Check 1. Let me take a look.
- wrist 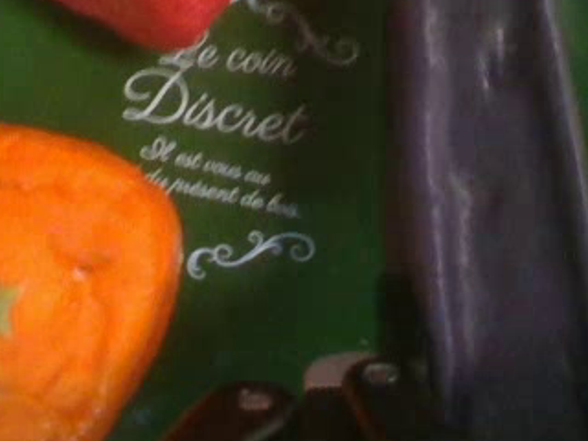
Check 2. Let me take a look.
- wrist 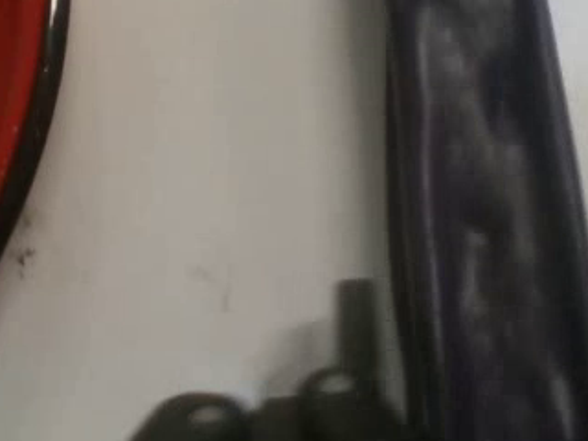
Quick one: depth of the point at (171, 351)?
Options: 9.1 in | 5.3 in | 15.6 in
9.1 in
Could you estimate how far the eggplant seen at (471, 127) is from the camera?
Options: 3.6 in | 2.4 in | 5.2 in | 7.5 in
7.5 in
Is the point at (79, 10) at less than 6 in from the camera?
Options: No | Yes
No
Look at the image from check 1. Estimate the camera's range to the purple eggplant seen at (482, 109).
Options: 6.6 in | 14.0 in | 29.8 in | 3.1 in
6.6 in
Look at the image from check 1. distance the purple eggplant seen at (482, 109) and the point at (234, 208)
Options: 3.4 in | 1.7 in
3.4 in
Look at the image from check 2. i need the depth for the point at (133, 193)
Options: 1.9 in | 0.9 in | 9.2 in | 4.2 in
9.2 in
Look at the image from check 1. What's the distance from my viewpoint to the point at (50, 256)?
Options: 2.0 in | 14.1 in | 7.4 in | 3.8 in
7.4 in
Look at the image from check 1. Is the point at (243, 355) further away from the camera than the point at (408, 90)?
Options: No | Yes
Yes
